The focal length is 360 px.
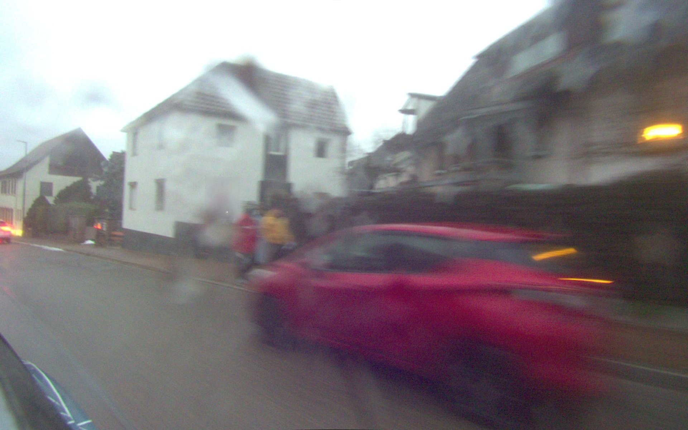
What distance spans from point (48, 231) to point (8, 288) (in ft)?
75.2

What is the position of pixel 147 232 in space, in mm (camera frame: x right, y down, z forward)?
(-8337, 807, 15609)

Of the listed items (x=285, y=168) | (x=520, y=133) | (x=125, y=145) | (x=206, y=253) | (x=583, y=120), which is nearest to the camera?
(x=583, y=120)

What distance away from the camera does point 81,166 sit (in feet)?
130

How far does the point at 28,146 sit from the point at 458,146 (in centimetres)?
3656

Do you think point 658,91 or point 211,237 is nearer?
point 658,91

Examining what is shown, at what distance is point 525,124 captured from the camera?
8.19m

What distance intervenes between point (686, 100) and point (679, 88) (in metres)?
0.16

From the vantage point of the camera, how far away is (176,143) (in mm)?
13745

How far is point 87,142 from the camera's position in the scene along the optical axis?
36.0 metres

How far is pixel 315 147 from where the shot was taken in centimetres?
1622

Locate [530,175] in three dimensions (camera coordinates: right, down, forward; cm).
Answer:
(497, -98, 928)

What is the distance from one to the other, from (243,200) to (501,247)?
43.4 ft

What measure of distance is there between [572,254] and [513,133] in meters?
8.17

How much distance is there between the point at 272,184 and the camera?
15.4 m

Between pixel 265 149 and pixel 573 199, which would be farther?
pixel 265 149

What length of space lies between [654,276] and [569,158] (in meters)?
4.42

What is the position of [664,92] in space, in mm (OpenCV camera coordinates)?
(4018, -1450, 4411)

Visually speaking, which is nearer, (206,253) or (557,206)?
(557,206)

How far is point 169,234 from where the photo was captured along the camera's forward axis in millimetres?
13931

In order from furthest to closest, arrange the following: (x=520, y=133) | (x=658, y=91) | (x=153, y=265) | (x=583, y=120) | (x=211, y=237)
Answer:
(x=211, y=237) > (x=153, y=265) > (x=520, y=133) > (x=583, y=120) > (x=658, y=91)

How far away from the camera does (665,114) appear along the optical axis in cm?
414

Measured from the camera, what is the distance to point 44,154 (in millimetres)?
37179
